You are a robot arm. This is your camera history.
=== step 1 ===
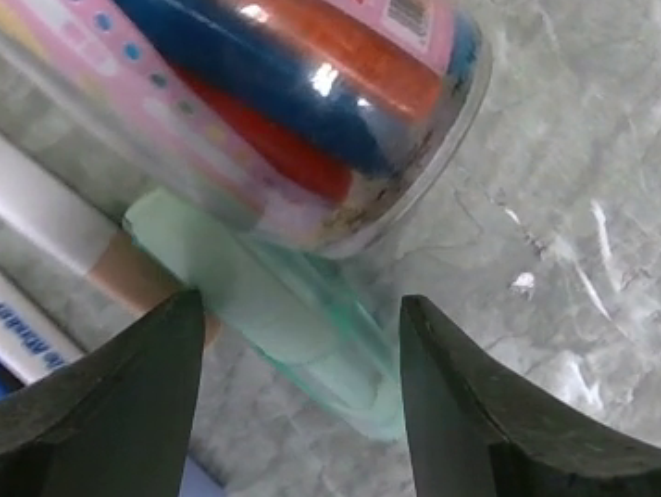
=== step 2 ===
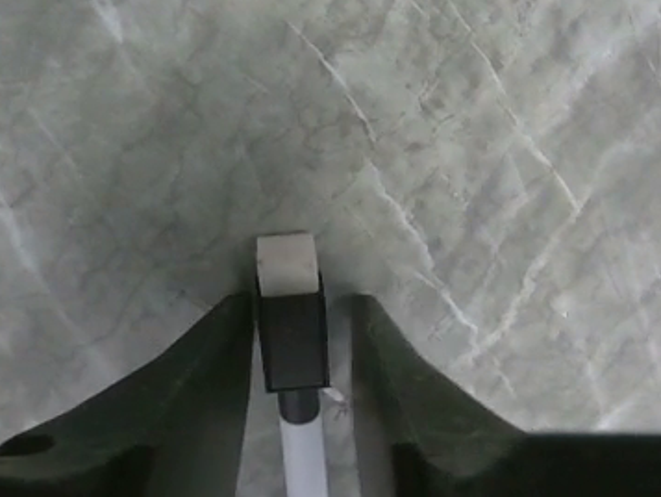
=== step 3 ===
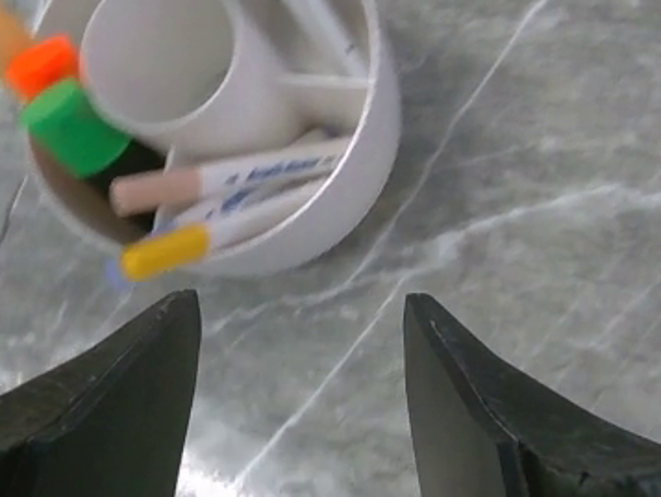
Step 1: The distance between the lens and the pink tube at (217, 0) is 3.3in.
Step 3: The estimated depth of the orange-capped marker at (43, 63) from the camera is 10.2in.
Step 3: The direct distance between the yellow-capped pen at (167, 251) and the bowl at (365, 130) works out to 3.2in.
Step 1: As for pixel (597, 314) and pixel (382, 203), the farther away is pixel (597, 314).
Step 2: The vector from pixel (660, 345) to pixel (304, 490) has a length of 3.4in.
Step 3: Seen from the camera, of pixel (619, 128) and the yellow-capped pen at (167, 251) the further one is pixel (619, 128).
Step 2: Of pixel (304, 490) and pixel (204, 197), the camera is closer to pixel (204, 197).
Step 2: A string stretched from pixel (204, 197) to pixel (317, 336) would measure 1.4in.
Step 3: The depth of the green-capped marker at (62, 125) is 10.1in.
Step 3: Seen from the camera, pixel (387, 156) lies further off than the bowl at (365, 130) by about 1.8in.
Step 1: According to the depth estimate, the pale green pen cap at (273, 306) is 6.0in from the camera.
